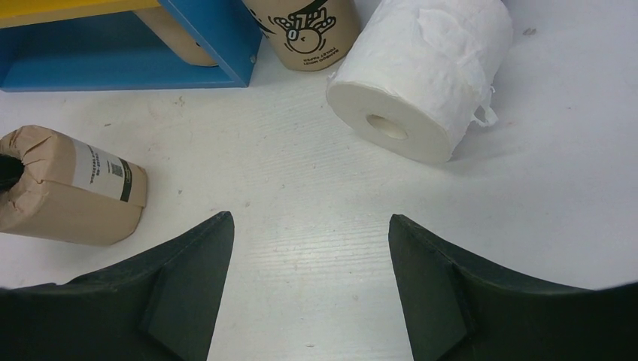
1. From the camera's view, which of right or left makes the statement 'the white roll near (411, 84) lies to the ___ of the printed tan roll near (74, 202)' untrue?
Left
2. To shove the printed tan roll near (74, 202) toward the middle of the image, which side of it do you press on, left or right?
Left
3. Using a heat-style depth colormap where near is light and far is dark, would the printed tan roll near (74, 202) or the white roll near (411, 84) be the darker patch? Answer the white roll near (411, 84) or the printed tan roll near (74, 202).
The printed tan roll
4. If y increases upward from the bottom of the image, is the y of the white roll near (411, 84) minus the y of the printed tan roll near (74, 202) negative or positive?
Positive
